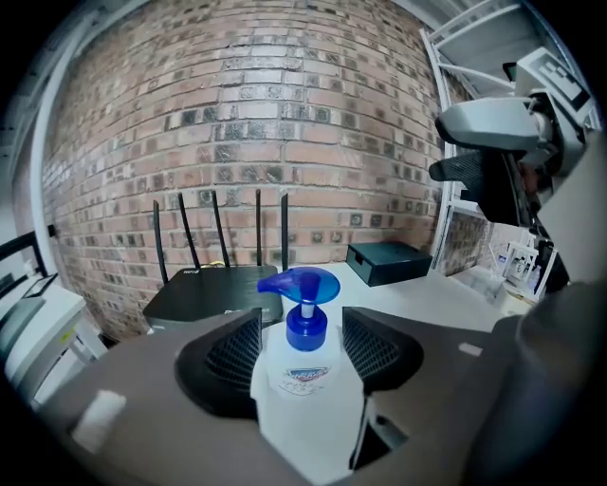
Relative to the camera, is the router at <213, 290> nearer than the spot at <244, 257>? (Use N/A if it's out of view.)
yes

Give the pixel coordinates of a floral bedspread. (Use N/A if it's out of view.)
N/A

